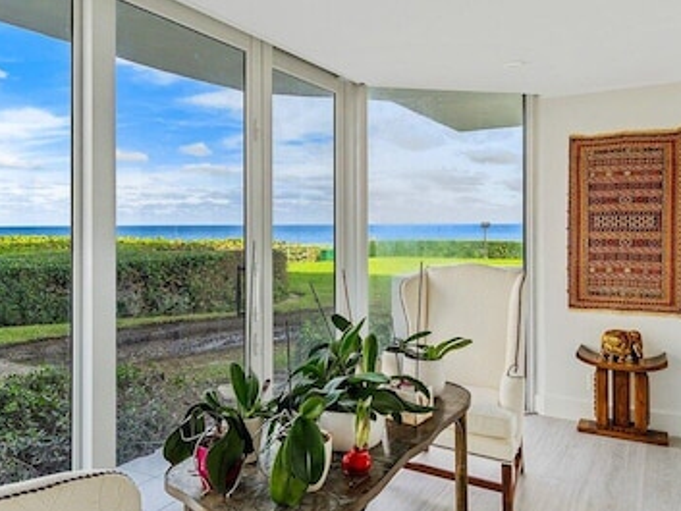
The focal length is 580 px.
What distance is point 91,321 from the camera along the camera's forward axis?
211 cm

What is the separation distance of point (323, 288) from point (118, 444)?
1730mm

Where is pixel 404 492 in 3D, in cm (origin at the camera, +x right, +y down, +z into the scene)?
(32, 119, 309)

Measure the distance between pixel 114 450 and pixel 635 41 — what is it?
3.00 m

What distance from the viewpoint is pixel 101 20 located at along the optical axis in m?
2.08

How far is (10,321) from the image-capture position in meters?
1.93

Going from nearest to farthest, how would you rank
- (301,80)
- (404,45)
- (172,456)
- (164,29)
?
(172,456) → (164,29) → (404,45) → (301,80)

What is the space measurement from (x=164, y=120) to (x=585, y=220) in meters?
3.01

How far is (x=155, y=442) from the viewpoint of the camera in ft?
8.28

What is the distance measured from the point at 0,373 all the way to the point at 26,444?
28 cm

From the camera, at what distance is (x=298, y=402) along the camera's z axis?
1.85 metres

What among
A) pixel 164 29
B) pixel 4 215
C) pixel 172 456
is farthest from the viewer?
pixel 164 29

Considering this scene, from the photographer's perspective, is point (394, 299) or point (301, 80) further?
point (394, 299)

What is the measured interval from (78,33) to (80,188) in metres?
0.57

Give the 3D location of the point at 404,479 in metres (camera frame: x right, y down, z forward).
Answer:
(0.33, 1.18, 3.24)

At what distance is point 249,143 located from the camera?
296cm

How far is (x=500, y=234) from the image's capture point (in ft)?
14.2

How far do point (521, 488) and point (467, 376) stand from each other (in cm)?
61

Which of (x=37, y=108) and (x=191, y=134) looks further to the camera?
(x=191, y=134)

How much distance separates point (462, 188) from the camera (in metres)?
4.22

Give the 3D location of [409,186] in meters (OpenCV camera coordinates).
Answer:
(0.49, -0.50, 4.14)

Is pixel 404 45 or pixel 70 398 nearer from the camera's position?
pixel 70 398

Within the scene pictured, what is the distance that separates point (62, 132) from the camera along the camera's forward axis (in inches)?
80.7
